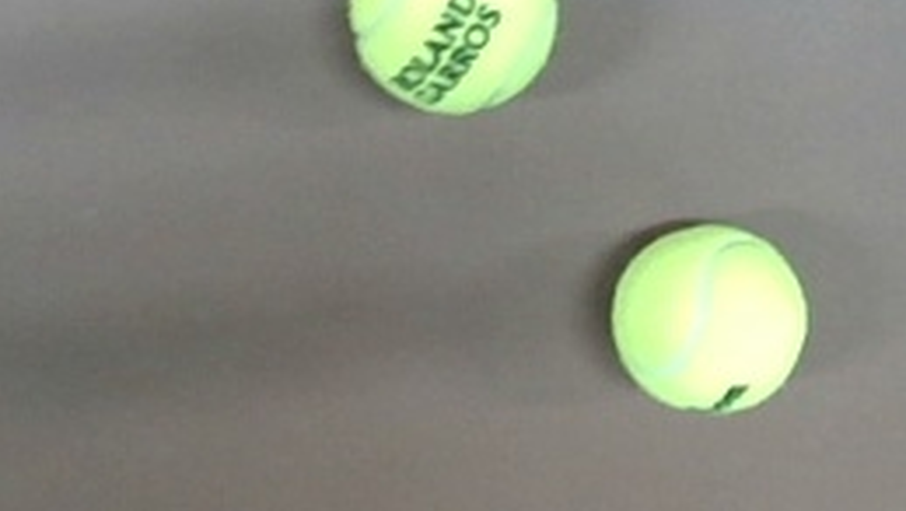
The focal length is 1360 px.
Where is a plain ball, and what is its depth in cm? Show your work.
Pixel: (708, 313)
Edges: (610, 316), (809, 316)
Apparent span = 809 − 610 = 199 px
True span ≈ 6.9 cm
Depth = focal length × true span / apparent span = 1360 × 6.9 / 199 = 47.2 cm
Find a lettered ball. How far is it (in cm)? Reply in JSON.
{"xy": [453, 8], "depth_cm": 42.8}
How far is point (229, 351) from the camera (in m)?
0.52
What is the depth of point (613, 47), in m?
0.49
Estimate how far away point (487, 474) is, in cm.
53.9
